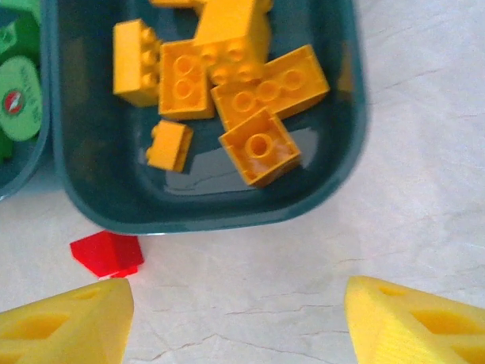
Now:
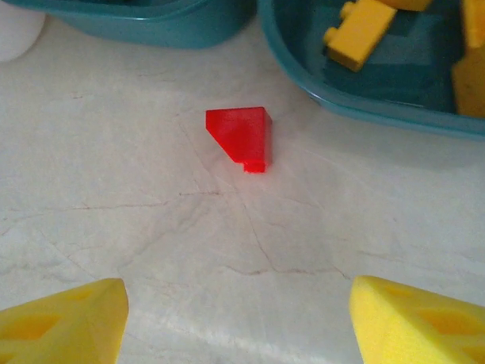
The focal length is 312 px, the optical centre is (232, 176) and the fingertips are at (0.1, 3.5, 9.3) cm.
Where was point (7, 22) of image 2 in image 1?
out of view
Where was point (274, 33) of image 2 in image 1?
[74, 197]
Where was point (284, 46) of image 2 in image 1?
[84, 204]
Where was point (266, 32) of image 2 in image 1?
[69, 196]
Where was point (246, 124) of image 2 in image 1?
[101, 247]
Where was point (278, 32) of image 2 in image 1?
[77, 195]
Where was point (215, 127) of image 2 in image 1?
[80, 254]
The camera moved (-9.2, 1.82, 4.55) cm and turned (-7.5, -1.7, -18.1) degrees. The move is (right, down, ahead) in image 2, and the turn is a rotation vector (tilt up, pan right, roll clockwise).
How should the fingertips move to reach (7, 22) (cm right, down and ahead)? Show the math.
Same point in image 1: out of view, so can't triangulate
Estimated depth ≈ 20.1 cm
Right of the camera = (x - centre x) × depth / focal length = (7 - 232) × 20.1 / 312 = -14.5 cm
Down from the camera = (y - centre y) × depth / focal length = (22 - 176) × 20.1 / 312 = -9.9 cm
From the fingertips = (right, down, depth) - fingertips = (-14.5, -9.9, 20.1) - (0.1, 3.5, 9.3) = (-14.6, -13.4, 10.8) cm
If I closed now, would that point be between the fingertips? no
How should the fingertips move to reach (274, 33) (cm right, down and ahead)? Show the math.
Same point in image 1: (74, 197)
Lens distortion: small
Corrected for the turn = (74, 197) rotated by (7.5, 1.7, 18.1) degrees = (91, 108)
Disparity in x = 91 - 274 = -183 px
Pixels from centre = 91 - 232 = -141 px
Depth = (focal length × move right - pixels from centre × move ahead) / disparity = (312 × (-9.2) - (-141) × 4.55) / (-183) = (-2870.4 - (-641.55)) / (-183) = -2228.85 / (-183) = 12.2 cm
Right of the camera = (x - centre x) × depth / focal length = (274 - 232) × 12.2 / 312 = 1.6 cm
Down from the camera = (y - centre y) × depth / focal length = (33 - 176) × 12.2 / 312 = -5.6 cm
From the fingertips = (right, down, depth) - fingertips = (1.6, -5.6, 12.2) - (0.1, 3.5, 9.3) = (1.5, -9.1, 2.9) cm
If I closed now, would that point be between the fingertips? no
